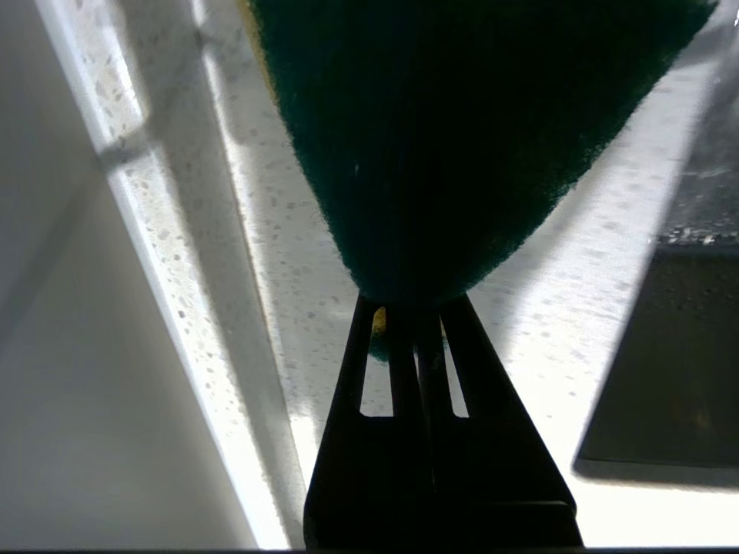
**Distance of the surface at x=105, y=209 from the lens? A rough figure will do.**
0.14 metres.

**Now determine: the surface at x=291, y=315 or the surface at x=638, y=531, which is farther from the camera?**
The surface at x=638, y=531, by depth.

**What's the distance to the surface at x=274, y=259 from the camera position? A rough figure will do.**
Roughly 0.20 metres.

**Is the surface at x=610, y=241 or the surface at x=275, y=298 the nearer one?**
It's the surface at x=610, y=241.

